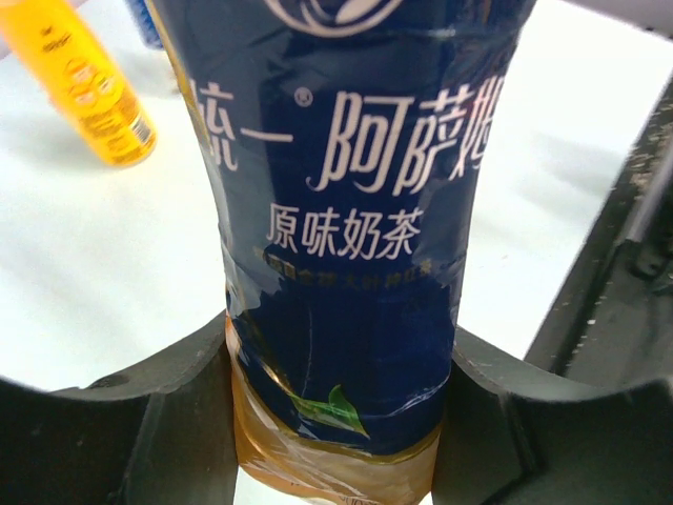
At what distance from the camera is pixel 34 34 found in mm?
311

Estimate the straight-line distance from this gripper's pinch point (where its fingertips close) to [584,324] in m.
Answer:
0.303

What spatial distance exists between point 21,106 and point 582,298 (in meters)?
0.647

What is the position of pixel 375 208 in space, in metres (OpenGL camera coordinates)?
(0.005, 0.007, -0.061)

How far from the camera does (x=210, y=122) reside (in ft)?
0.199

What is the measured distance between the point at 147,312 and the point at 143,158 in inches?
6.95

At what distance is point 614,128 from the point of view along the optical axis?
44.9 centimetres

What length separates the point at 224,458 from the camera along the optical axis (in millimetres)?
99

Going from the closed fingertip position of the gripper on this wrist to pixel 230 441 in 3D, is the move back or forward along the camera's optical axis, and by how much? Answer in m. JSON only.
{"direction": "back", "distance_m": 0.044}

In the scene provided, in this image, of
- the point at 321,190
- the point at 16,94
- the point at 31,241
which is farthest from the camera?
the point at 16,94

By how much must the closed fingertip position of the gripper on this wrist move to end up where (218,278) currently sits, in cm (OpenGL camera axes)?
(-11.2, -0.3, -23.5)

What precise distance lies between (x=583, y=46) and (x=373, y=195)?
588 millimetres

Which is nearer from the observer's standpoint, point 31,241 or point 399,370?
point 399,370

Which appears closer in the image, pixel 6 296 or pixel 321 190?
pixel 321 190

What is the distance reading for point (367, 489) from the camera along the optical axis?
0.097 metres

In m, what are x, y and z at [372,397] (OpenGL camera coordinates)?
(0.006, -0.028, -0.081)

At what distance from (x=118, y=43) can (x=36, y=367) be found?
41.1 cm

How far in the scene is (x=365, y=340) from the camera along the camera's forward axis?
0.074 m

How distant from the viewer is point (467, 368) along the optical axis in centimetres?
8.2

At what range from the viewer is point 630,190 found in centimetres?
42.3

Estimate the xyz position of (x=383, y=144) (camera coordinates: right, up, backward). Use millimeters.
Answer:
(6, 15, -56)

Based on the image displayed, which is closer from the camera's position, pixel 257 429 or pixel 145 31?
pixel 257 429

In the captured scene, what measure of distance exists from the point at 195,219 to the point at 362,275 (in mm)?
378

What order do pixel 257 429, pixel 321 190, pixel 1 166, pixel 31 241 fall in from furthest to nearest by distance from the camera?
pixel 1 166 → pixel 31 241 → pixel 257 429 → pixel 321 190

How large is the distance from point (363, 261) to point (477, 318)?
32.5 centimetres

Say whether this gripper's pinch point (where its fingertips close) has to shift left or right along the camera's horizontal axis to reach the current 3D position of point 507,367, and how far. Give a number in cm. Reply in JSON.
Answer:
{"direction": "right", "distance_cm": 3.6}

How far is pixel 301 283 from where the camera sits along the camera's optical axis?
0.069 meters
